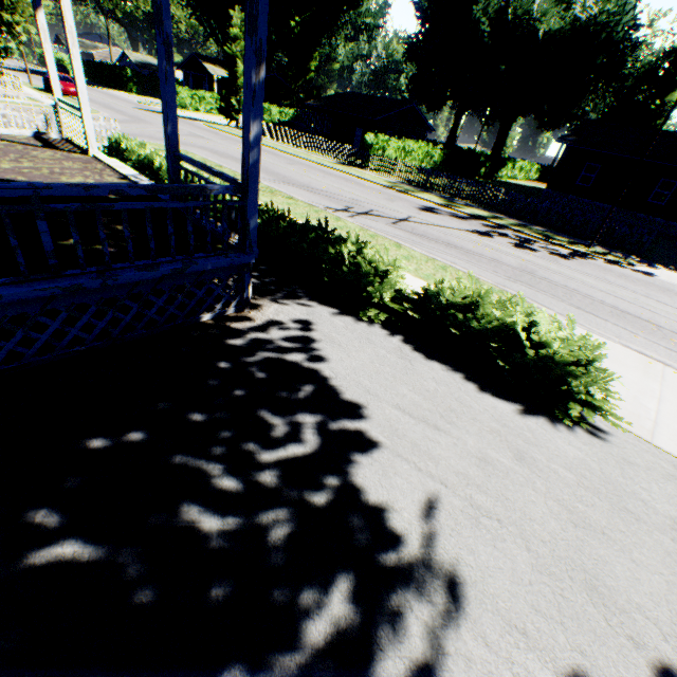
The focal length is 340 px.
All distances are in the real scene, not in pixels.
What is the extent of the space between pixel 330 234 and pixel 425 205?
12.1 meters

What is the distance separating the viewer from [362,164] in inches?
1002

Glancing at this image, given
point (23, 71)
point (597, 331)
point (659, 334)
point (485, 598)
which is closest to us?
point (485, 598)

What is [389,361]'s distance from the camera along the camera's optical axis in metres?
5.54

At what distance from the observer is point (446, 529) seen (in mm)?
3338

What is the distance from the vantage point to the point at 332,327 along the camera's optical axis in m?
6.09

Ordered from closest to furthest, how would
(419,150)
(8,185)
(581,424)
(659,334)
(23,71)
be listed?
1. (8,185)
2. (581,424)
3. (659,334)
4. (419,150)
5. (23,71)

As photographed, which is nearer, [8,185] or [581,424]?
[8,185]

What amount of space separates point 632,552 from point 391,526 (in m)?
2.55

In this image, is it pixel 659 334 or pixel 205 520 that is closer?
pixel 205 520

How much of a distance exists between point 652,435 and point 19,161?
44.1 ft

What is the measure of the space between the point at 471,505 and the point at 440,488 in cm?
34

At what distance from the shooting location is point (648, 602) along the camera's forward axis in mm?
3109

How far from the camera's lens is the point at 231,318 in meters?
5.72

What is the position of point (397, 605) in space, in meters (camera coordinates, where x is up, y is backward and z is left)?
(-2.16, -2.73, -0.47)

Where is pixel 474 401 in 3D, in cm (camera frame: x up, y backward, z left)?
(-94, -507, -204)

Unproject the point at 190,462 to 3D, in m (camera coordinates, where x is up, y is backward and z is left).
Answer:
(-1.26, -3.43, 1.50)

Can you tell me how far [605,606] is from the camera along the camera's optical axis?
3012 millimetres

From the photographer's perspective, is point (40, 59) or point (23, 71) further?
point (40, 59)

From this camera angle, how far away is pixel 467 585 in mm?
2949

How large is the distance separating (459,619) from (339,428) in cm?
207

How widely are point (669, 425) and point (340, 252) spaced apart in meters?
6.36

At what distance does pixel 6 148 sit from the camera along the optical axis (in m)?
8.38
